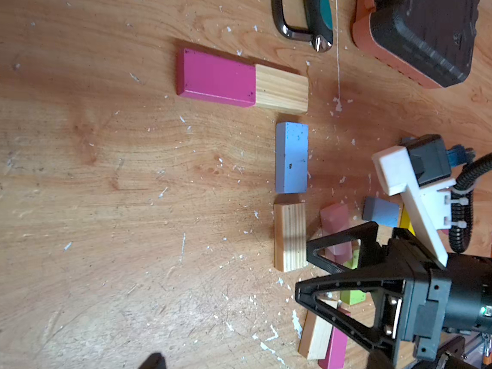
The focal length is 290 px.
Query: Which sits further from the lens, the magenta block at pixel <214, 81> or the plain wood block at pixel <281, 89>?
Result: The plain wood block, by depth.
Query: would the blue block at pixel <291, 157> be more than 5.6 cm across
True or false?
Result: False.
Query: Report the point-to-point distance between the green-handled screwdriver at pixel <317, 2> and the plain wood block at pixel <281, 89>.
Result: It comes to 8.5 cm.
